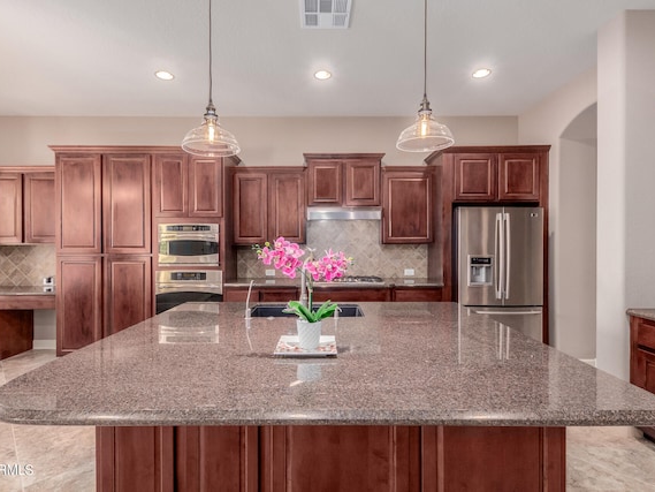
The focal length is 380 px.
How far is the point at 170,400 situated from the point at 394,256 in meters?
3.98

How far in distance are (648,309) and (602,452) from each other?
991mm

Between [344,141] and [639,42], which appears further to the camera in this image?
[344,141]

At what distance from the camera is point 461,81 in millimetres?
3776

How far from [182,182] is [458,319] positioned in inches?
127

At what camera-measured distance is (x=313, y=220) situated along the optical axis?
4755 millimetres

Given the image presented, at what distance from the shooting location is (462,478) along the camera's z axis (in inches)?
49.1

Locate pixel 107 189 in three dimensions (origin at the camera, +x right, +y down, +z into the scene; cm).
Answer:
(-242, -62, 415)

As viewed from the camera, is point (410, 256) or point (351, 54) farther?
point (410, 256)

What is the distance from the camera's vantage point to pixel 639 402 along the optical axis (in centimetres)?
108

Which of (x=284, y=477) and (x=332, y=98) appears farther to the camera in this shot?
(x=332, y=98)

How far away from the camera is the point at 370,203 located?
175 inches

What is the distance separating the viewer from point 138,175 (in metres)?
4.16

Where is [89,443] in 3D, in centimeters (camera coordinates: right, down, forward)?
(-162, 134, 257)

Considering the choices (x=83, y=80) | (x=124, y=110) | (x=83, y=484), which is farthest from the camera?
(x=124, y=110)

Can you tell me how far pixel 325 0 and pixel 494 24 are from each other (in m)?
1.28

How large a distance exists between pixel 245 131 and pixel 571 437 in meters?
4.42

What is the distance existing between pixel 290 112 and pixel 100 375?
392cm

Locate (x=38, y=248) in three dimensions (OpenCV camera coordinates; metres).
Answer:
(-3.65, 0.03, 4.76)

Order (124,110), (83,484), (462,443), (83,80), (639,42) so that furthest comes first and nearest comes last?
(124,110) > (83,80) > (639,42) > (83,484) > (462,443)

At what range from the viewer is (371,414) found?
3.32ft

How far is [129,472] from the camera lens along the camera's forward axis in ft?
4.26

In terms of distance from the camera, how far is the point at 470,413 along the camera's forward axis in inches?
40.2
